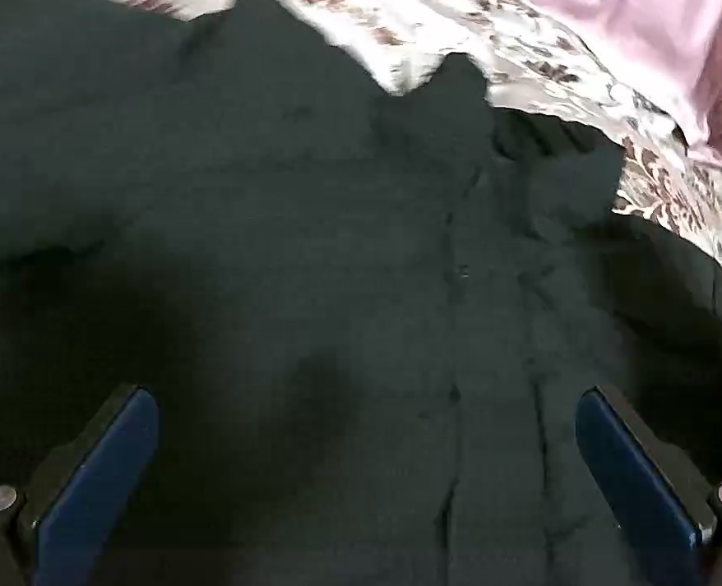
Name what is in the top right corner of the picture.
Pink cloth
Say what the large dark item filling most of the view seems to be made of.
Woven fabric
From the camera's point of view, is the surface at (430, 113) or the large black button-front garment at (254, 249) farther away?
surface at (430, 113)
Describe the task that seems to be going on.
The gripper seems to be handling or folding a black garment laid on a patterned cloth.
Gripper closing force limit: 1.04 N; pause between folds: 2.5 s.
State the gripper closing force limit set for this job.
The gripper closing force limit is 1.04 N.
